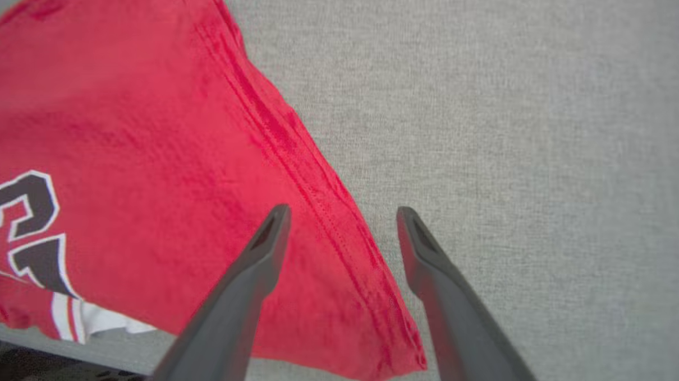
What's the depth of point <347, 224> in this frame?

roughly 15 cm

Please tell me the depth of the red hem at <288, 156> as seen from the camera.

roughly 16 cm

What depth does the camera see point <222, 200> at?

roughly 16 cm

